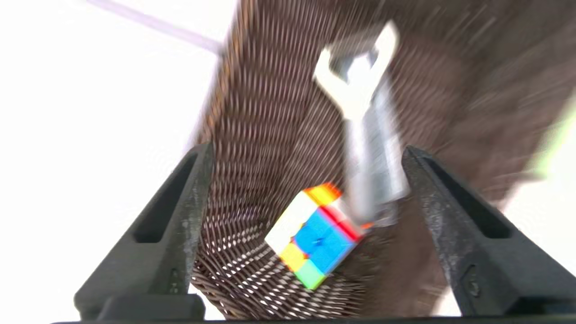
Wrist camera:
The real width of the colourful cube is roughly 2.8 inches.
